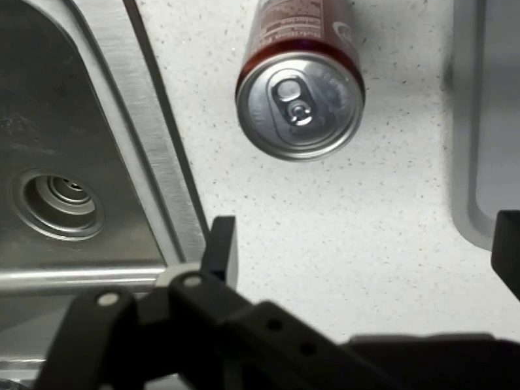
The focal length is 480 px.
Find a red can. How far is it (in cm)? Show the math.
Location: (299, 83)
Endpoints: (242, 66), (358, 66)
Apparent size = 358 - 242 = 116 px
Physical size: about 4.8 cm
Distance from the camera = focal length * physical size / apparent size = 480 * 4.8 / 116 = 19.9 cm
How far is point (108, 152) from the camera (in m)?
0.521
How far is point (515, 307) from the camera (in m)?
0.446
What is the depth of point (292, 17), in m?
0.210
